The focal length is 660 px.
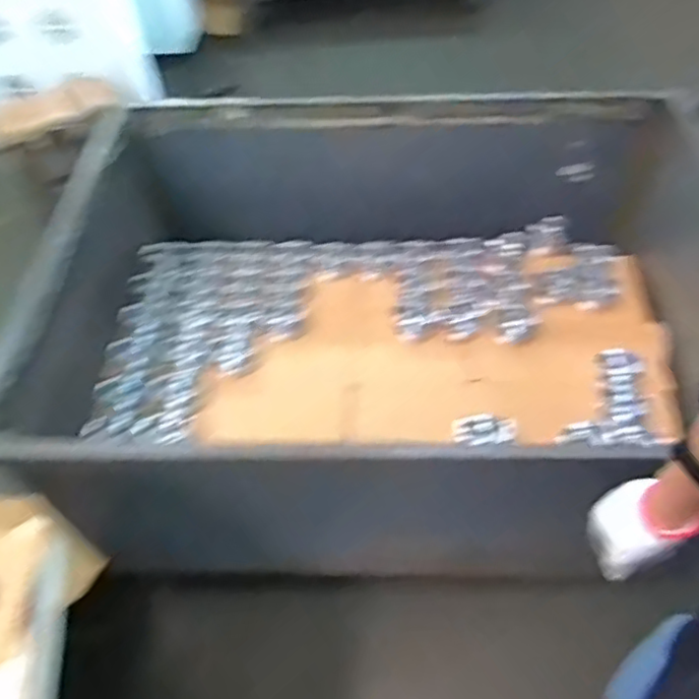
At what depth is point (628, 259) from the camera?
1280mm

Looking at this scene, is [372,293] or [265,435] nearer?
[265,435]

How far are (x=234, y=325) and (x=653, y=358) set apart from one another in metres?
0.778

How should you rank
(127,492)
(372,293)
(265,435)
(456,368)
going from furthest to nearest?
1. (372,293)
2. (456,368)
3. (265,435)
4. (127,492)

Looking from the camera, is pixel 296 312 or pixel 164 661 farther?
pixel 164 661

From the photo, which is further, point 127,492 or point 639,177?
point 639,177

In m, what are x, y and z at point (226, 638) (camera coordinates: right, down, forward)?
(-0.232, 0.549, 1.279)

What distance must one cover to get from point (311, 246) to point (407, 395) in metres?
0.424

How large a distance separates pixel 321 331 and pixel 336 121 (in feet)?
1.366

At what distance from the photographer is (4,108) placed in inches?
78.61

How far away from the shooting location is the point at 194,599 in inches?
50.34

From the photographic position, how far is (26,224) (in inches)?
82.06

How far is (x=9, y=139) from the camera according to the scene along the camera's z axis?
2.048 m

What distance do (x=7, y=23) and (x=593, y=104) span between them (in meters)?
1.746

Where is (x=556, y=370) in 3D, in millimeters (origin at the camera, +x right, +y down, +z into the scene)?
(394, 39, 1239)

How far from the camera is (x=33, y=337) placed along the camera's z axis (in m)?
0.916

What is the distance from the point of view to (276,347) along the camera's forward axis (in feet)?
4.037

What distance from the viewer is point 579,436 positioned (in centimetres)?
107.5

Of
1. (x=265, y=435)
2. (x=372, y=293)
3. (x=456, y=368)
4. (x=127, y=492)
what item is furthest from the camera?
(x=372, y=293)

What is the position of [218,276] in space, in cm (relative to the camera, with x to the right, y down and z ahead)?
(-26.3, -14.9, 134.9)

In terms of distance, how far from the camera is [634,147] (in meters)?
1.273

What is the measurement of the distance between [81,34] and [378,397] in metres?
1.645

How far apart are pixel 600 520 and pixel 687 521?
0.104m
